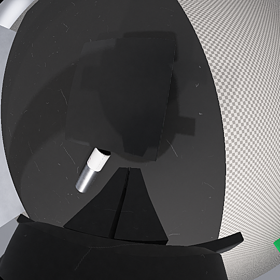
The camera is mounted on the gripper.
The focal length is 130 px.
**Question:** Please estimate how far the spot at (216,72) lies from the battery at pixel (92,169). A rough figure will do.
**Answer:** About 0.87 m.

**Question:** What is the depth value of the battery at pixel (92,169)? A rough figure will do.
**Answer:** About 0.13 m.

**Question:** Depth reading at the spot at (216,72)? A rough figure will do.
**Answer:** About 0.62 m.

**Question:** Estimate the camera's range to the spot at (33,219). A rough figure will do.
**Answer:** About 0.23 m.

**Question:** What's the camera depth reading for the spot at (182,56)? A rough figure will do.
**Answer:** About 0.11 m.

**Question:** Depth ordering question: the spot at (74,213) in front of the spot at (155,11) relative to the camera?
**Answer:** No.

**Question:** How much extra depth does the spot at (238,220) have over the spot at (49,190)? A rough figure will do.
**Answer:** About 0.52 m.

